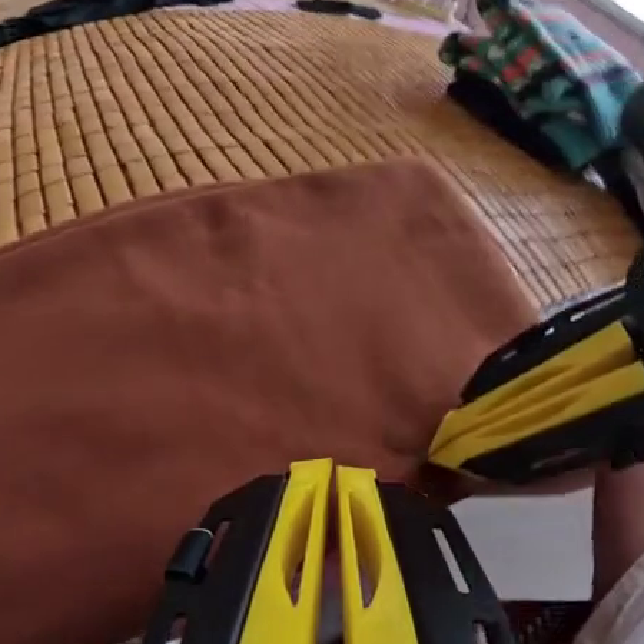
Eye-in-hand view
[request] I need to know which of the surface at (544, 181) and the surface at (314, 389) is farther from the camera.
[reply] The surface at (544, 181)
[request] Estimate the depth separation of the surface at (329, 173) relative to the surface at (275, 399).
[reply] 12.1 cm
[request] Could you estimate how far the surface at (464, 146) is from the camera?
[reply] 55.0 cm
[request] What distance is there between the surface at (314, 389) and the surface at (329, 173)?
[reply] 20.6 cm
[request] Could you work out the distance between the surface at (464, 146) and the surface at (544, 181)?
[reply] 14.6 cm
